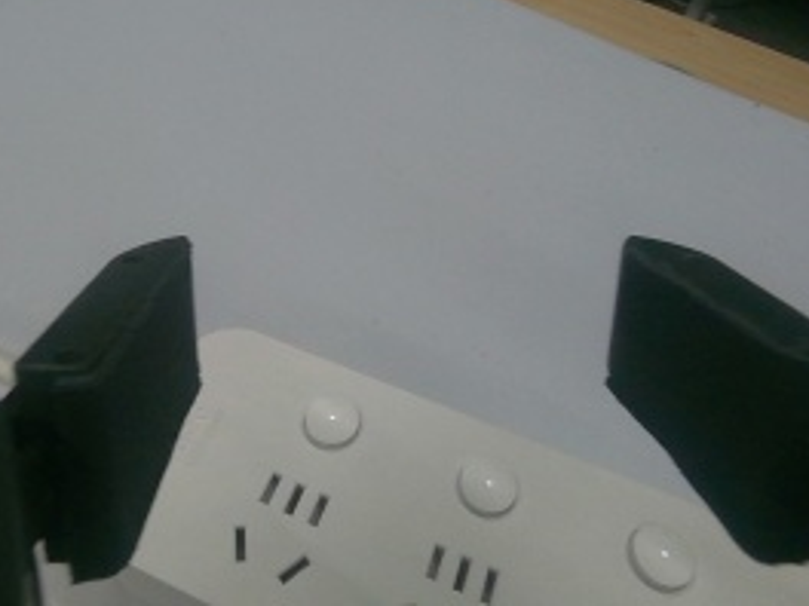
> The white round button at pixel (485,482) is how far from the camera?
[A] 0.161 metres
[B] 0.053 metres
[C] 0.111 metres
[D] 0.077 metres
[A] 0.161 metres
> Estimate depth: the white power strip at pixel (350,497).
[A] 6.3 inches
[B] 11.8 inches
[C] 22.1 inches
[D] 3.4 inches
[A] 6.3 inches
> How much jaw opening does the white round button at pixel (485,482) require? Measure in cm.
1.4 centimetres
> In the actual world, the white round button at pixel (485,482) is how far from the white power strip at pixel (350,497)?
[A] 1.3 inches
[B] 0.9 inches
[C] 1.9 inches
[A] 1.3 inches
